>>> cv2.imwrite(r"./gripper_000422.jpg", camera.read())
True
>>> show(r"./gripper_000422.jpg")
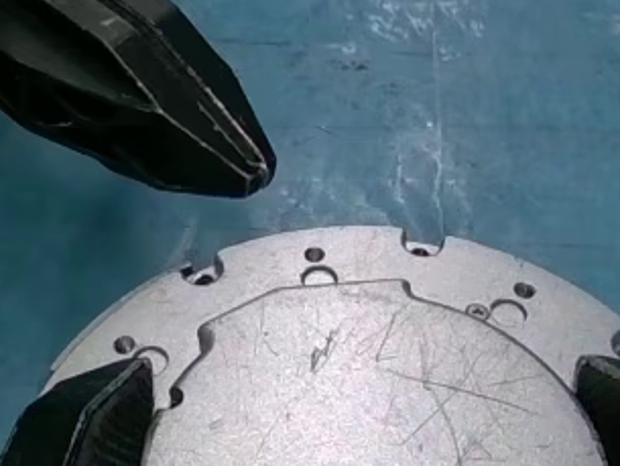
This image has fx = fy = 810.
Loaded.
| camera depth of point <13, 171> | 20.3 centimetres. |
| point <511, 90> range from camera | 22.0 centimetres. |
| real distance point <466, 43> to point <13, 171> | 12.9 centimetres. |
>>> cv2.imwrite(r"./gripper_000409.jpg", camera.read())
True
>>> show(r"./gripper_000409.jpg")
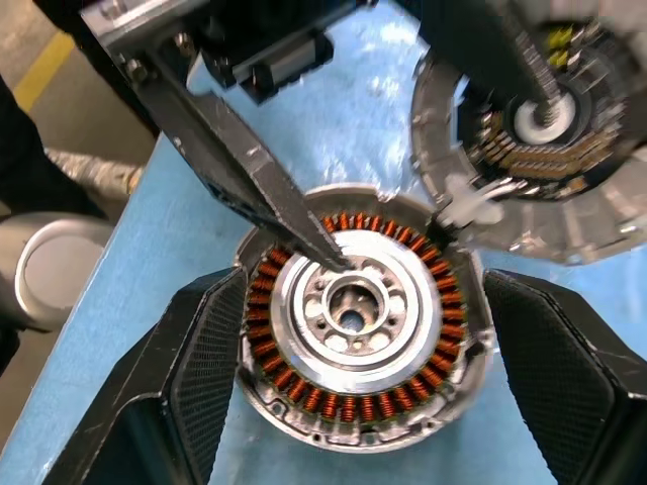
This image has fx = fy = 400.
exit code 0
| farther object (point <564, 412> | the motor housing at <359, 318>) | The motor housing at <359, 318>. |
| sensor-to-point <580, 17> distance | 10.0 centimetres. |
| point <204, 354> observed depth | 7.1 centimetres. |
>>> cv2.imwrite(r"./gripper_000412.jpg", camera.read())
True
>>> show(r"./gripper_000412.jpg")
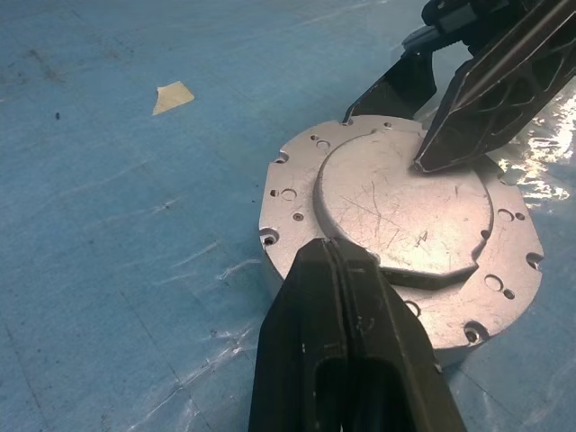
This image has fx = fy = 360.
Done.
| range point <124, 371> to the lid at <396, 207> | 10.8 centimetres. |
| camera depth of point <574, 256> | 16.4 centimetres. |
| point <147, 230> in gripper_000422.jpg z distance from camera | 18.8 centimetres. |
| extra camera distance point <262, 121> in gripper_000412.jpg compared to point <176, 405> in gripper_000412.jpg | 10.1 centimetres. |
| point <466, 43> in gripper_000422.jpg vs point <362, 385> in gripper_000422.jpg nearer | Point <362, 385> in gripper_000422.jpg. |
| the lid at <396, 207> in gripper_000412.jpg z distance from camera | 11.3 centimetres. |
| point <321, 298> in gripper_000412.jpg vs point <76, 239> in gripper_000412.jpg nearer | Point <321, 298> in gripper_000412.jpg. |
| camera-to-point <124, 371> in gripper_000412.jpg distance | 12.2 centimetres. |
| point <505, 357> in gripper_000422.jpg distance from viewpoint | 9.5 centimetres. |
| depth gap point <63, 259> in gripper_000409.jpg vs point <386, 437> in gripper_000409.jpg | 16.9 centimetres. |
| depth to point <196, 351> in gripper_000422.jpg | 9.9 centimetres. |
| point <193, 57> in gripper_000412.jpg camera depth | 26.5 centimetres. |
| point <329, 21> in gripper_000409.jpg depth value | 12.4 centimetres. |
